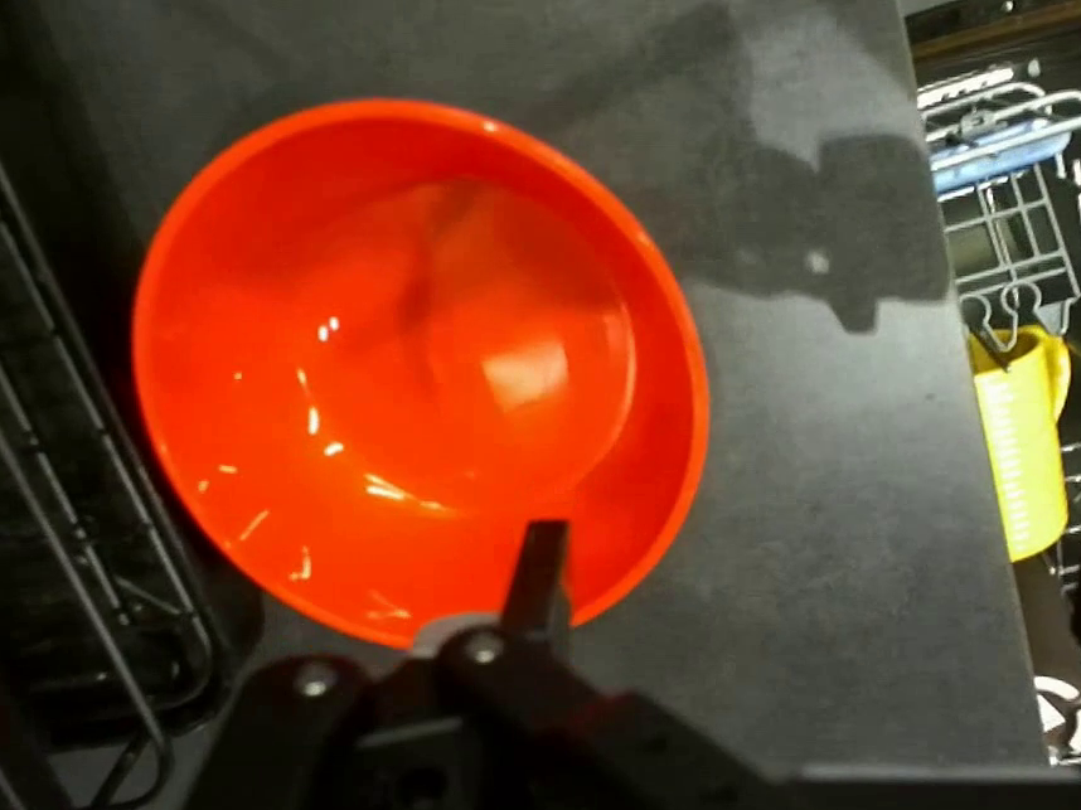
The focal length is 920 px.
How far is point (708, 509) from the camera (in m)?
0.275
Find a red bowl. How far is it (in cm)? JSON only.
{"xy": [422, 367], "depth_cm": 26.2}
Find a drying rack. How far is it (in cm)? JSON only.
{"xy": [1033, 212], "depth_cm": 38.3}
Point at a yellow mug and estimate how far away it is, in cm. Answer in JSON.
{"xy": [1022, 392], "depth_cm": 43.0}
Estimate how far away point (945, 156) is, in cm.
37.8
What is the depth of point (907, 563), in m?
0.276
